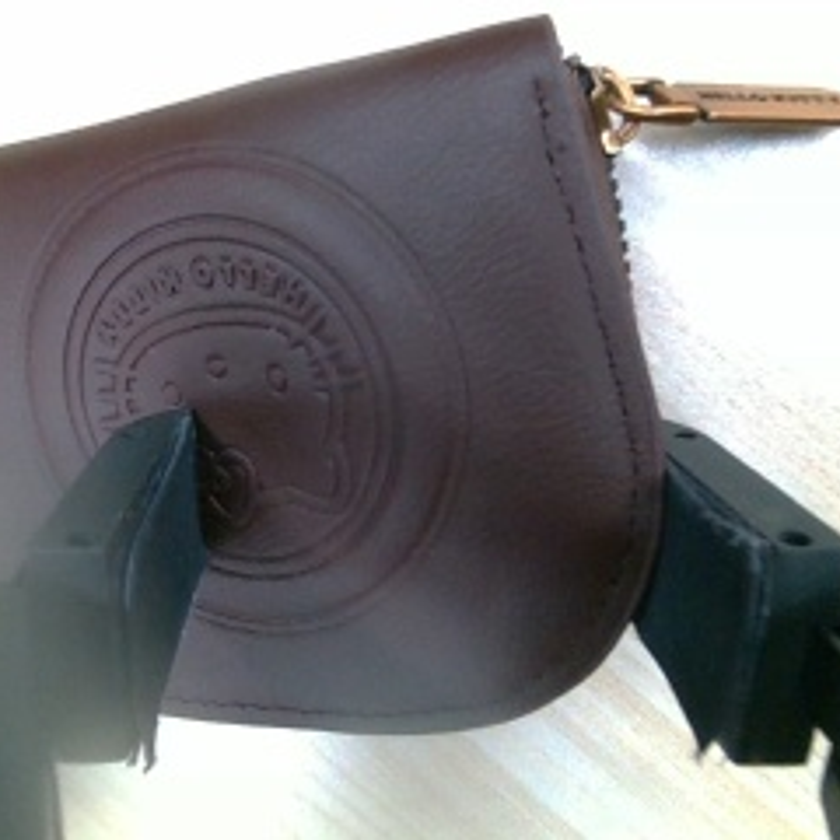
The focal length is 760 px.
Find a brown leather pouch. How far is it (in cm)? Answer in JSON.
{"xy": [302, 253], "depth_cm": 9.4}
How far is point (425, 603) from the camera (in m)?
0.101
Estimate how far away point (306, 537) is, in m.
0.103
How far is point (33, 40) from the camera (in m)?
0.123
